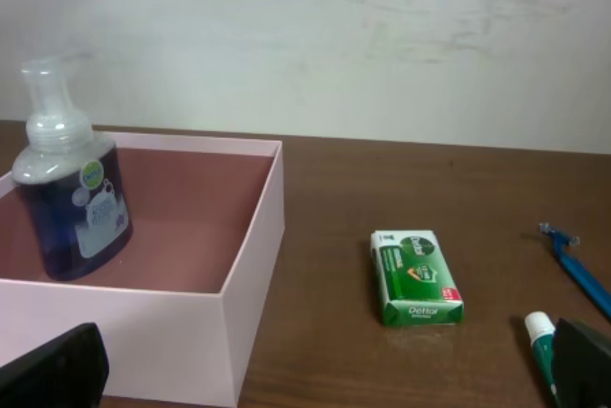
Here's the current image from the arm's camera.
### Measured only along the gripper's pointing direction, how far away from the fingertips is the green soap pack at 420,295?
Roughly 18.3 centimeters.

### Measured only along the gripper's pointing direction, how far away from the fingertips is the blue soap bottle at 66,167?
Roughly 22.2 centimeters.

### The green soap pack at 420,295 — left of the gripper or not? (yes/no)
No.

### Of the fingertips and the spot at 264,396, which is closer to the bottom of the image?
The spot at 264,396.

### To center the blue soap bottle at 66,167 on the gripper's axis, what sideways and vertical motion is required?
18.4 centimeters left and 4.9 centimeters down.

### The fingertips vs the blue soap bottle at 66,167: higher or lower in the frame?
Lower.

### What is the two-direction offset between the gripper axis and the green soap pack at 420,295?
7.2 centimeters right and 13.1 centimeters down.

